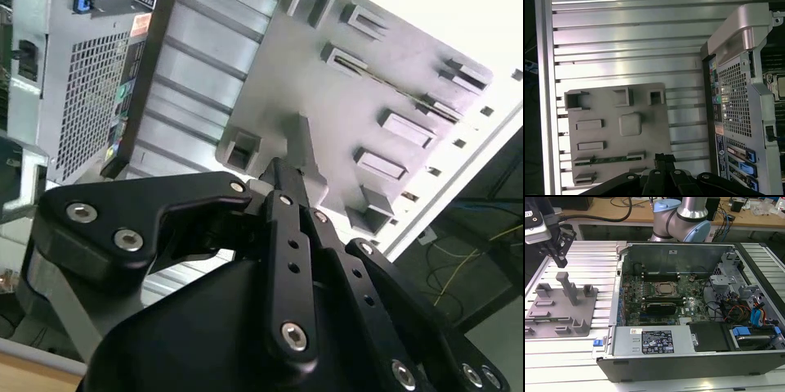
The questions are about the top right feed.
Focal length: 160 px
- please estimate depth for the long thin green circuit-board stick at <608, 159>
(in millimetres)
- 342 millimetres.
- Compute the depth of the spot at <738, 85> in camera coordinates. (in millimetres)
- 249 millimetres.
- depth of the spot at <714, 71> relative to the spot at <753, 168>, how much more
(in millimetres)
- 110 millimetres.
- Let me know whether the spot at <729, 160> is farther from the camera than 200 millimetres.
- Yes.
- What's the distance from my viewpoint to the spot at <532, 58>? (in millimetres)
- 1175 millimetres.
- Now find how far the spot at <587, 174> is from the long thin green circuit-board stick at <608, 159>. (in millimetres)
- 55 millimetres.
- Estimate how far from the lens the spot at <587, 174> is. (in millimetres)
- 339 millimetres.
- Can you tell how far the spot at <588, 83> is from the camera? (in millimetres)
- 361 millimetres.
